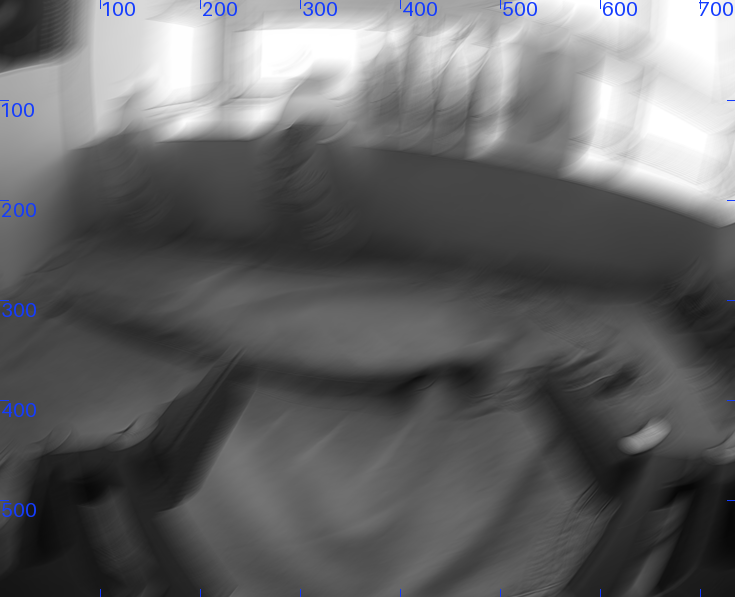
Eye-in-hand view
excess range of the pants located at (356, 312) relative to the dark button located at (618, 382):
12 cm
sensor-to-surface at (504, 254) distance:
56 cm
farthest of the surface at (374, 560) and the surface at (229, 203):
The surface at (229, 203)
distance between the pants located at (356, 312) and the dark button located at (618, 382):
32 cm
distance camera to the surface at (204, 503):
21 cm
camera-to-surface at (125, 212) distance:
52 cm
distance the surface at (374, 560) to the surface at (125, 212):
64 cm
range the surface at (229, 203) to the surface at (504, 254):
48 cm
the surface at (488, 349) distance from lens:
34 cm
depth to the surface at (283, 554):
19 cm
